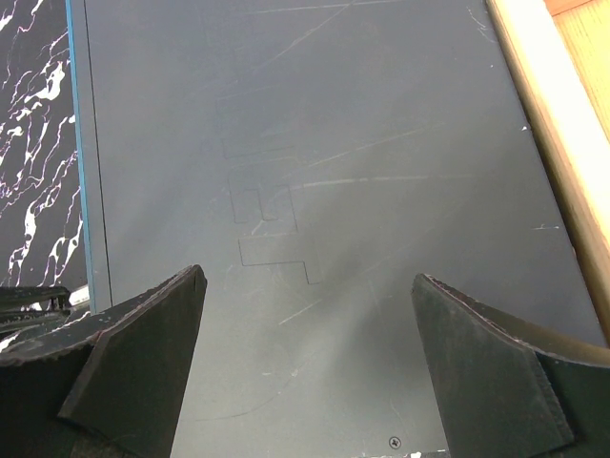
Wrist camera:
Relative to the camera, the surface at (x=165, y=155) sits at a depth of 25.3 cm.
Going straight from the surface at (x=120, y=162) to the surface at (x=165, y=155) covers 3.9 cm.
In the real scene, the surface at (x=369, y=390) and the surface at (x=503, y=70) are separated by 17.6 cm, point to point.
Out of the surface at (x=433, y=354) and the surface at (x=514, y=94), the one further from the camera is the surface at (x=514, y=94).
